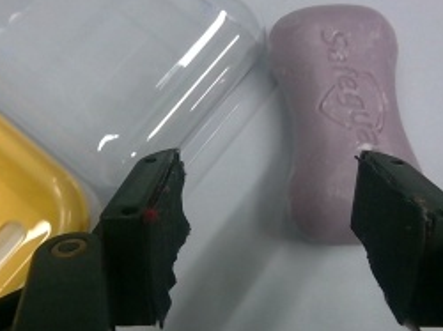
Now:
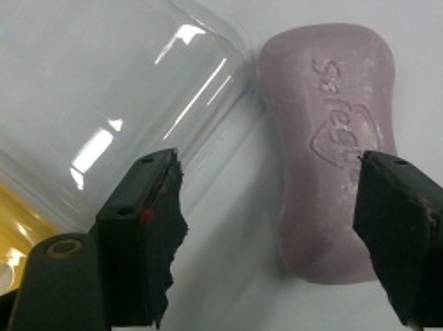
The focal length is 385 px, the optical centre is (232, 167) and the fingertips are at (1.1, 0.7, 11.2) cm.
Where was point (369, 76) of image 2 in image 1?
[374, 47]
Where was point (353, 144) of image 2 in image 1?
[360, 107]
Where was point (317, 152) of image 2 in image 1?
[326, 113]
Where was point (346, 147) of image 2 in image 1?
[353, 109]
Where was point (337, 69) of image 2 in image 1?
[345, 40]
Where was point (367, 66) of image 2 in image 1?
[373, 38]
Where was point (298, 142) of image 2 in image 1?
[307, 106]
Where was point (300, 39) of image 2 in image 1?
[310, 15]
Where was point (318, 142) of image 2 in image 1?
[326, 105]
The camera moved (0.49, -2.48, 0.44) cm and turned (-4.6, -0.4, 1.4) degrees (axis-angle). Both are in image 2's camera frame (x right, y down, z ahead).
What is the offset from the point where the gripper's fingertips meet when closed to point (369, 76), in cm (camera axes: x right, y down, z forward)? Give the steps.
Match in image 1: (374, 47)
Lens distortion: small
Without the rotation = (374, 47) rotated by (4.6, 0.4, -1.4) degrees = (378, 8)
Shift in y = 8 - 76 = -68 px
Pixels from centre = 8 - 167 = -159 px
Depth = (focal length * move down - pixels from centre * move ahead) / shift = (385 * (-2.48) - (-159) * 0.44) / (-68) = (-954.8 - (-69.96)) / (-68) = -884.84 / (-68) = 13.0 cm
Right of the camera = (x - centre x) * depth / focal length = (369 - 232) * 13.0 / 385 = 4.6 cm
Down from the camera = (y - centre y) * depth / focal length = (76 - 167) * 13.0 / 385 = -3.1 cm
Offset = (right, down, depth) - fingertips = (4.6, -3.1, 13.0) - (1.1, 0.7, 11.2) = (3.5, -3.8, 1.8) cm
Between the fingers? no
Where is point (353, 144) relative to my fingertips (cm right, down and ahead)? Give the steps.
Match in image 1: (360, 107)
Lens distortion: small
Without the rotation = (360, 107) rotated by (4.6, 0.4, -1.4) degrees = (363, 71)
Shift in y = 71 - 144 = -73 px
Pixels from centre = 71 - 167 = -96 px
Depth = (focal length * move down - pixels from centre * move ahead) / shift = (385 * (-2.48) - (-96) * 0.44) / (-73) = (-954.8 - (-42.24)) / (-73) = -912.56 / (-73) = 12.5 cm
Right of the camera = (x - centre x) * depth / focal length = (353 - 232) * 12.5 / 385 = 3.9 cm
Down from the camera = (y - centre y) * depth / focal length = (144 - 167) * 12.5 / 385 = -0.7 cm
Offset = (right, down, depth) - fingertips = (3.9, -0.7, 12.5) - (1.1, 0.7, 11.2) = (2.8, -1.4, 1.3) cm
Between the fingers? no
